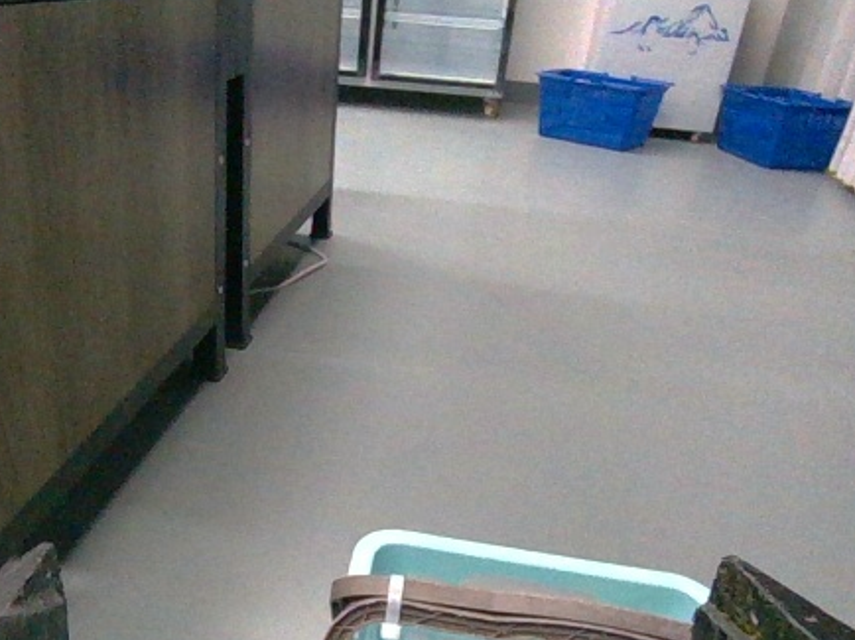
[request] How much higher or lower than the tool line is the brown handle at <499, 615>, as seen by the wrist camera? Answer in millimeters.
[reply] down by 256 millimetres
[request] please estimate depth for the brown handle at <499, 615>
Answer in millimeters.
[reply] 447 millimetres
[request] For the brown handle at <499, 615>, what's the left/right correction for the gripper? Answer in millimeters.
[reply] right by 96 millimetres
